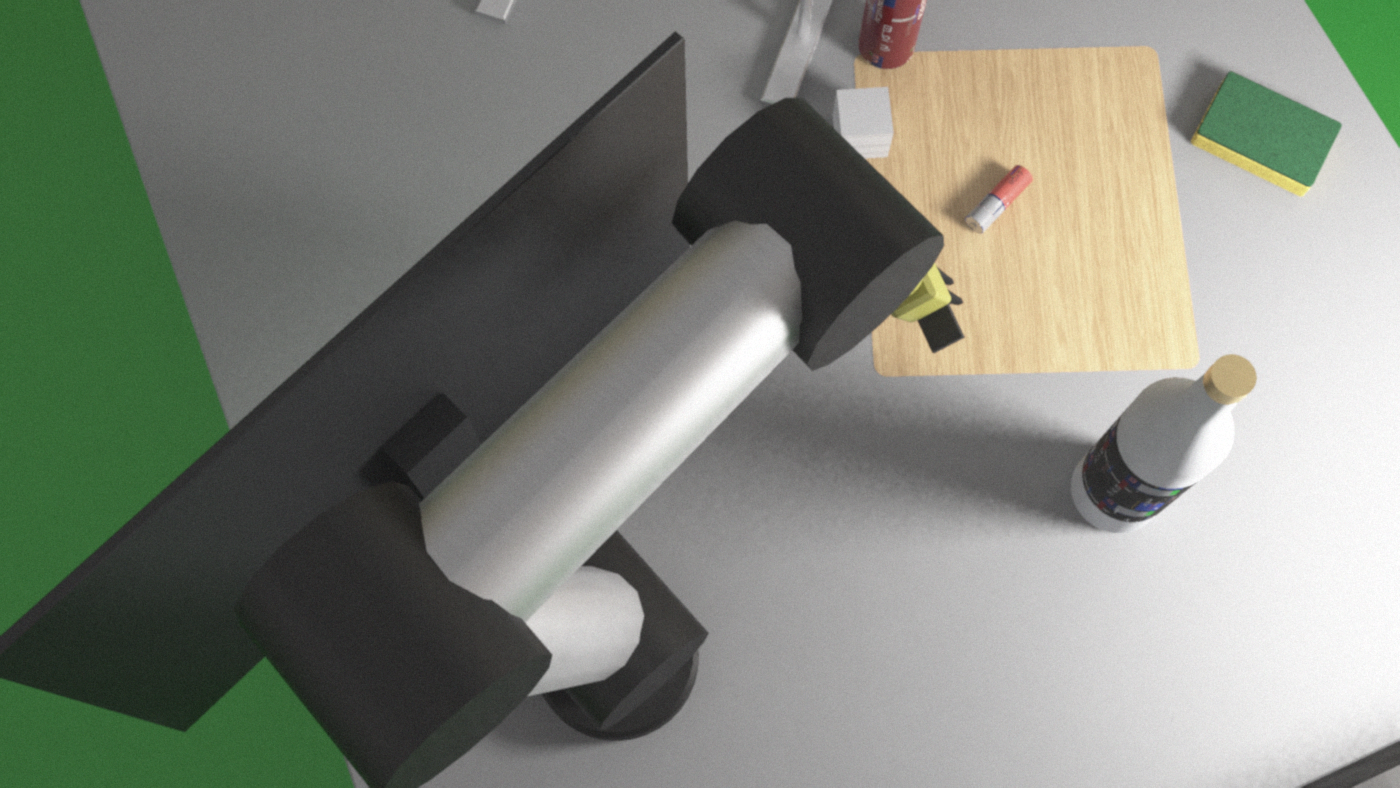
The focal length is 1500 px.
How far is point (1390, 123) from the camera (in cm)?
208.9
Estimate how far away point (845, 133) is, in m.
1.331
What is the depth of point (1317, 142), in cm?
135.0
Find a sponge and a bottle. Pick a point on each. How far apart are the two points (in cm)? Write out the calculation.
Sponge: at (1266, 134), depth ≈ 135.3 cm
Bottle: at (1160, 446), depth ≈ 107.7 cm
Difference across the image ≈ 32.6 cm
Depth difference = 135.3 - 107.7 = 27.6 cm
Total distance = sqrt(difference across the image^2 + depth difference^2) = sqrt(32.6^2 + 27.6^2) = 42.7 cm
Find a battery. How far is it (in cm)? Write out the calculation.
Pixel: (999, 199)
Edges: (971, 228), (1026, 170)
Size in the image = sqrt((1026 - 971)^2 + (228 - 170)^2) = 80 px
Physical size ≈ 7.6 cm
Depth = focal length * physical size / size in the image = 1500 * 7.6 / 80 = 142.5 cm
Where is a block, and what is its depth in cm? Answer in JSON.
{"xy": [864, 120], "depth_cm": 133.5}
